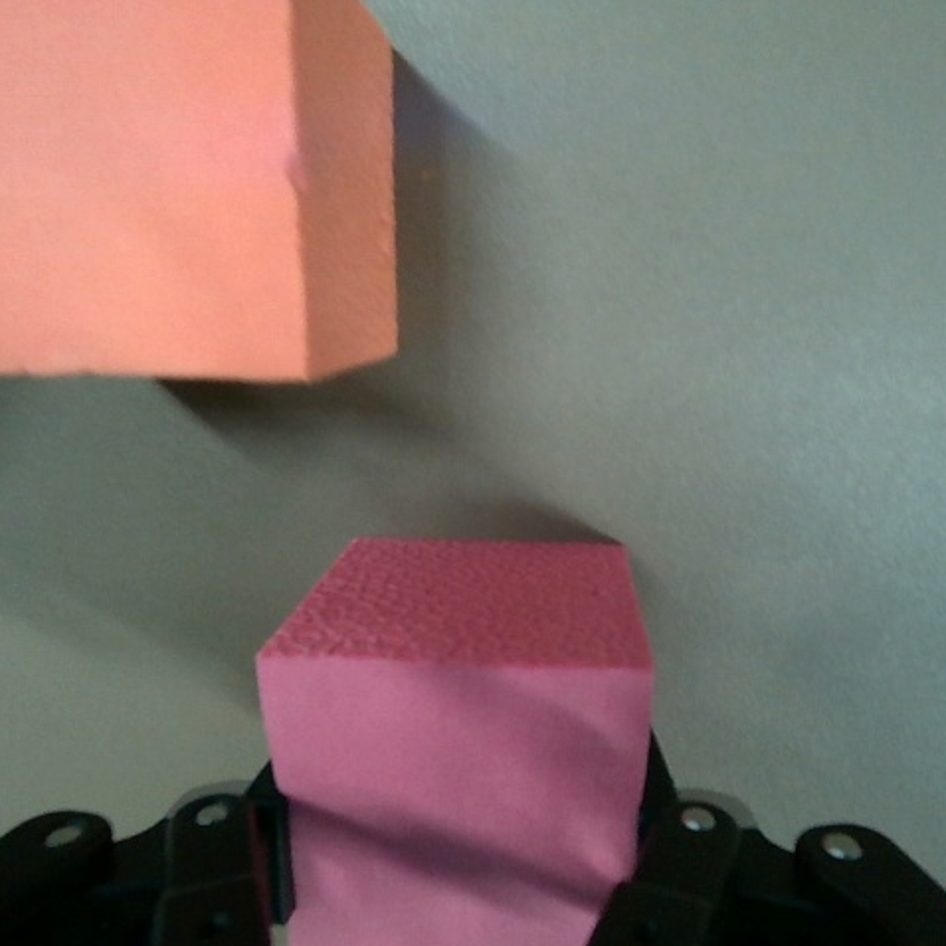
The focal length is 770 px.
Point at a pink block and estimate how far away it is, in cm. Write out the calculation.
Position in the image: (454, 687)
Endpoints: (270, 743), (646, 743)
Size in the image = 646 - 270 = 376 px
Physical size ≈ 5.7 cm
Depth = focal length × physical size / size in the image = 770 × 5.7 / 376 = 11.7 cm
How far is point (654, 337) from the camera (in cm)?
15.8
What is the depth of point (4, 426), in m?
0.17
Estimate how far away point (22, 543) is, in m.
0.18
